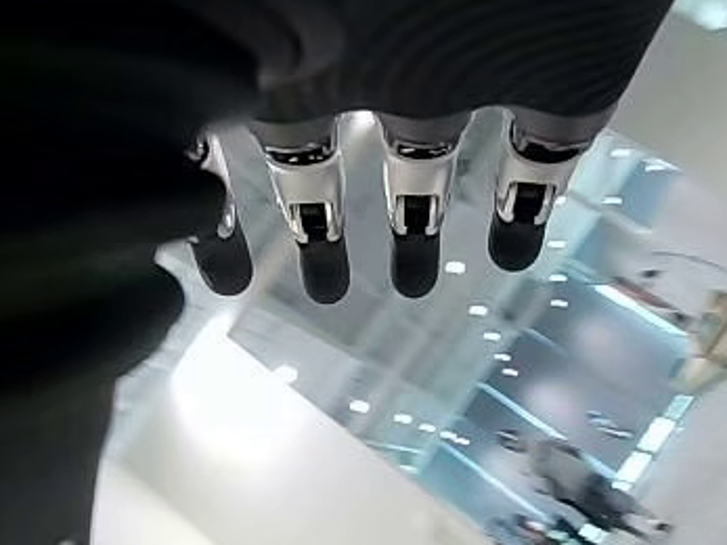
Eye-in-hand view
how much further is the spot at pixel (560, 156) than the spot at pixel (531, 11) from the cam
Answer in centimeters. No need to be exact.
7

What is the distance between the camera and the spot at pixel (627, 26)? Answer in centimeters. No need to be exact.
8

Determine whether the spot at pixel (5, 432) is located at a distance greater than 2.1 centimeters from the camera.
Yes.

Could you figure out which of the spot at pixel (558, 24) and the spot at pixel (200, 242) is farther away?
spot at pixel (200, 242)

